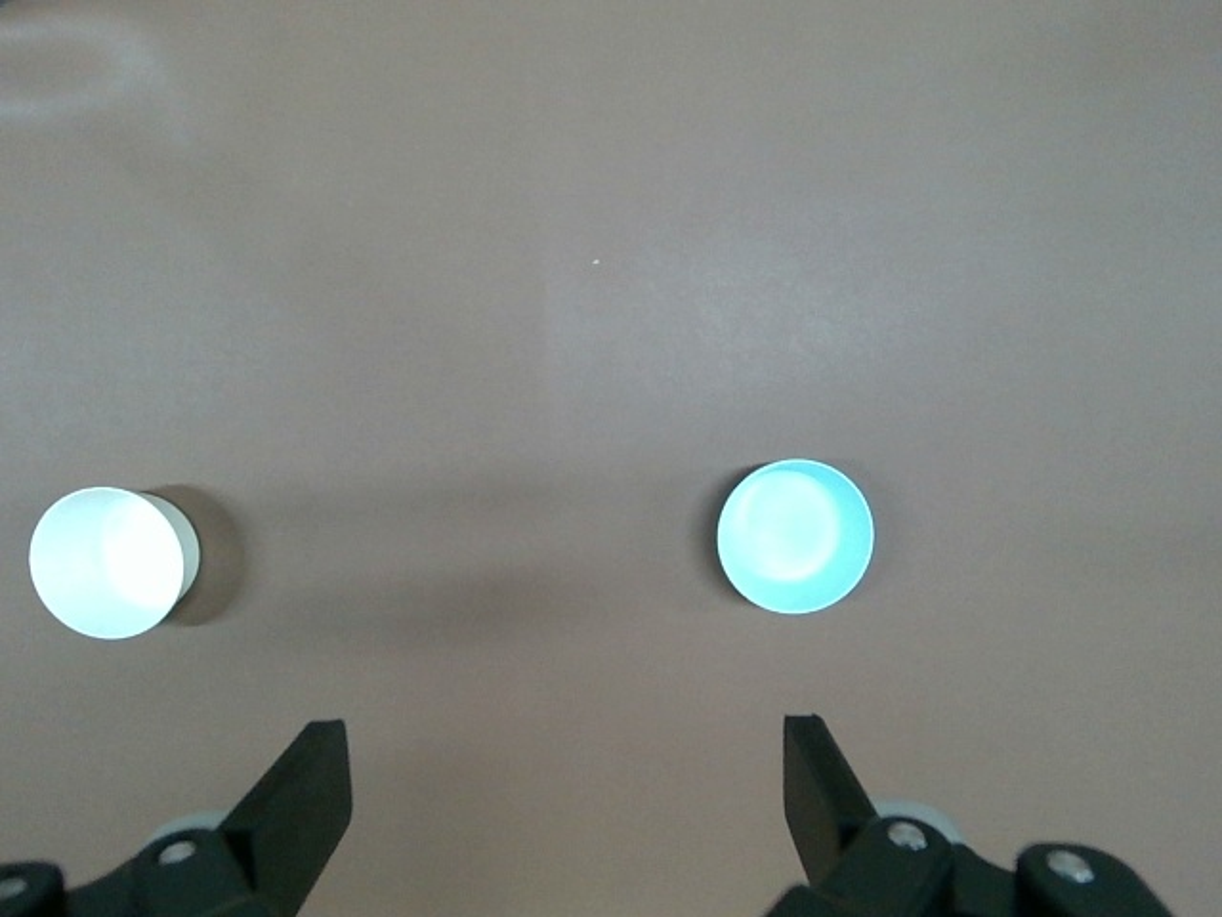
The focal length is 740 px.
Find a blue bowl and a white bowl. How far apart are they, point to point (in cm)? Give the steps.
Blue bowl: pixel (797, 537), depth ≈ 59.8 cm
White bowl: pixel (113, 562), depth ≈ 58.0 cm
Difference in the image plane ≈ 54.5 cm
Depth difference = 59.8 − 58.0 = 1.8 cm
Distance = √(difference in the image plane² + depth difference²) = √(54.5² + 1.8²) = 54.5 cm
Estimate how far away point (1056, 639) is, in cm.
60.8
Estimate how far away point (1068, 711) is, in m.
0.613
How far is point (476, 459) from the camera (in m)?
0.602
